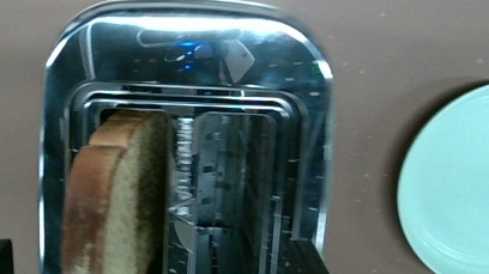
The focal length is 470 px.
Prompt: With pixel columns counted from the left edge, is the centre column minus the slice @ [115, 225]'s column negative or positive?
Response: Positive

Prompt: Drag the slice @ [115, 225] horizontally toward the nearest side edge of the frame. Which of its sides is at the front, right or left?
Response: Left

